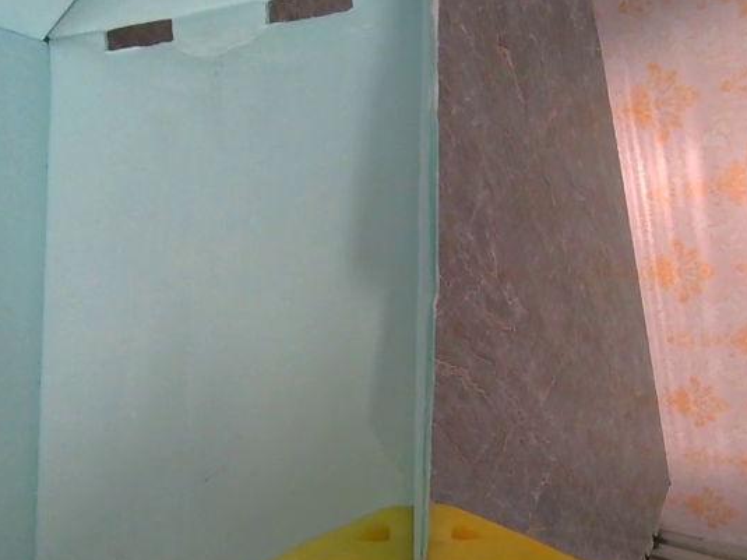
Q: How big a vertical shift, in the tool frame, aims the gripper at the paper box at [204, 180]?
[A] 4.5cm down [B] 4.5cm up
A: B
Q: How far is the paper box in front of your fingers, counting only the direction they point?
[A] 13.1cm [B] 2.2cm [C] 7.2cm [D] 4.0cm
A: C
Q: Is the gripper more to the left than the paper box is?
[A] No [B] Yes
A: A
